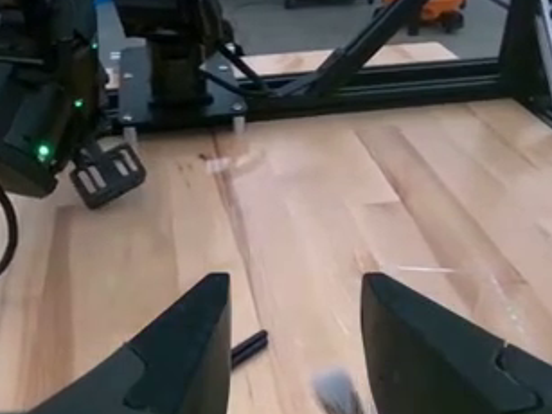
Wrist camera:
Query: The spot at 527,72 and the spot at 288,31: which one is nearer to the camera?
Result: the spot at 527,72
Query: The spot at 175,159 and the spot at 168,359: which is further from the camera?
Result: the spot at 175,159
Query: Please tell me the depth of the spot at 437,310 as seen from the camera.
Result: about 87 mm
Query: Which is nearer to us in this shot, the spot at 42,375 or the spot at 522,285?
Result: the spot at 42,375
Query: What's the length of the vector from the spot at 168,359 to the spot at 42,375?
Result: about 299 mm
